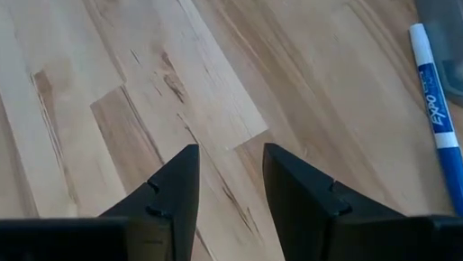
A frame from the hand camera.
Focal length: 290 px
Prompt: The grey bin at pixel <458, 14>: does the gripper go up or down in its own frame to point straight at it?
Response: up

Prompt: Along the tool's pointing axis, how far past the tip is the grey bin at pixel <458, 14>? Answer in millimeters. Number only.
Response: 93

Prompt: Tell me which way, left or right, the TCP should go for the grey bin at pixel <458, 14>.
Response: right

